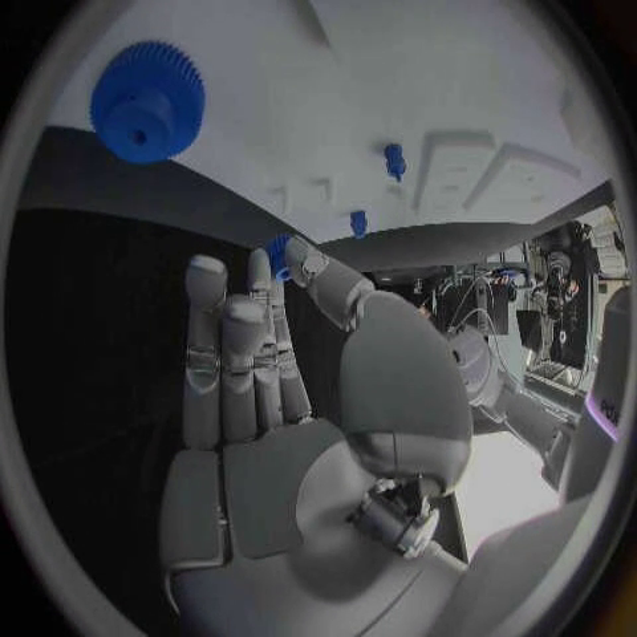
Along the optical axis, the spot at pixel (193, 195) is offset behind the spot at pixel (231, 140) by 4.9 cm.
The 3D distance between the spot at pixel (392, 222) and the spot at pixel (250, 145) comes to 20.8 cm.
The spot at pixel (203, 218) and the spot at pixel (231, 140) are 12.8 cm apart.
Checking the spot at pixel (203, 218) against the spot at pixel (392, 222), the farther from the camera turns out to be the spot at pixel (392, 222).
